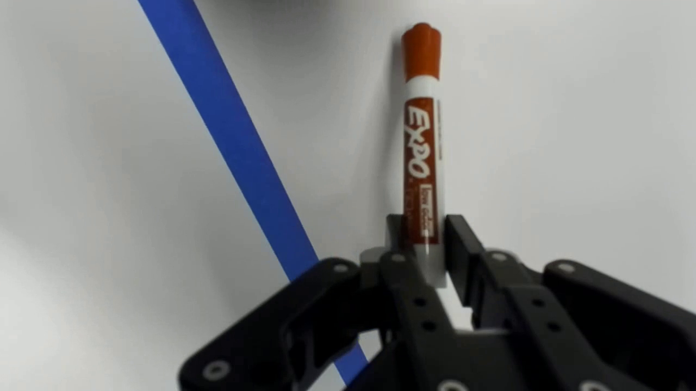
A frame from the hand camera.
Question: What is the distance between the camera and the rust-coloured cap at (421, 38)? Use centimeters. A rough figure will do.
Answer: 18 cm

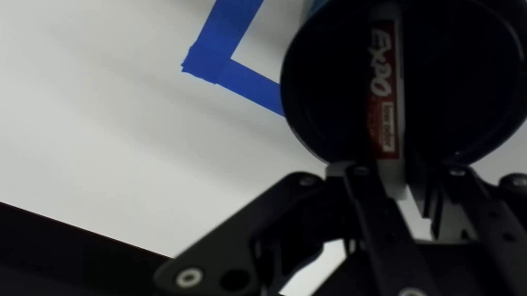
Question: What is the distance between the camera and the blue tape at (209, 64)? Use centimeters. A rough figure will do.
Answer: 25 cm

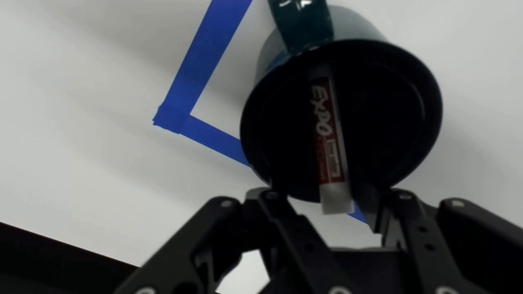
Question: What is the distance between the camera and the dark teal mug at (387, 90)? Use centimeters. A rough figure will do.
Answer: 17 cm

